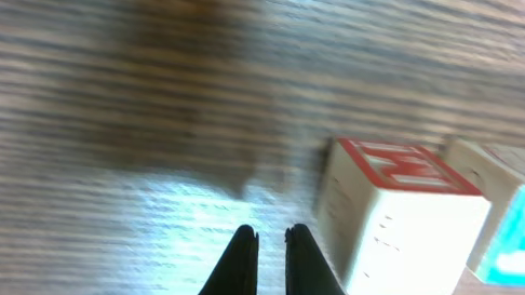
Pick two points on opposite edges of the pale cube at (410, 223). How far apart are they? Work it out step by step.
Real size ≈ 4.4 cm
Opposite edges: (316, 212), (478, 232)
Size in pixels = √((478 − 316)² + (232 − 212)²) = 163 px
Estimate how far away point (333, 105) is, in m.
0.101
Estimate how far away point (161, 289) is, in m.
0.117
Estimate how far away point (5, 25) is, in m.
0.083
